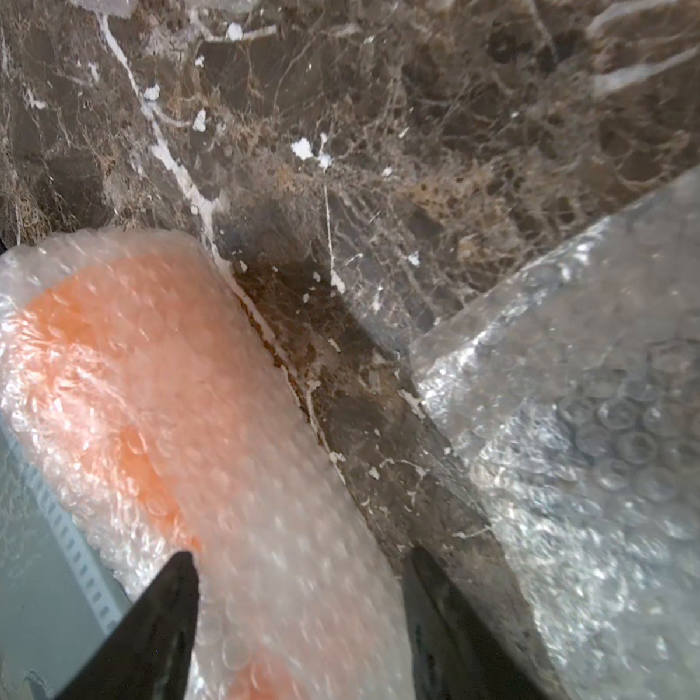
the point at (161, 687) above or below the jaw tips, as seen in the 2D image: Below.
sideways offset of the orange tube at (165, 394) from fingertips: Left 5 cm.
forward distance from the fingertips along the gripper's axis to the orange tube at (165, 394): 5 cm.
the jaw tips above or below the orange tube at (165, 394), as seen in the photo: Below.
